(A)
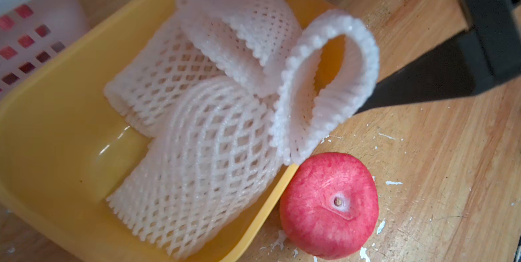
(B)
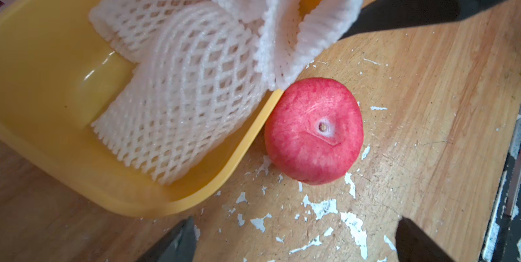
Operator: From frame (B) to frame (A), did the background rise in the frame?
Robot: no
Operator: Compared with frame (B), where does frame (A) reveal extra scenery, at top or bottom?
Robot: top
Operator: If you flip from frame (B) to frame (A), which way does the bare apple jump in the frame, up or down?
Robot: down
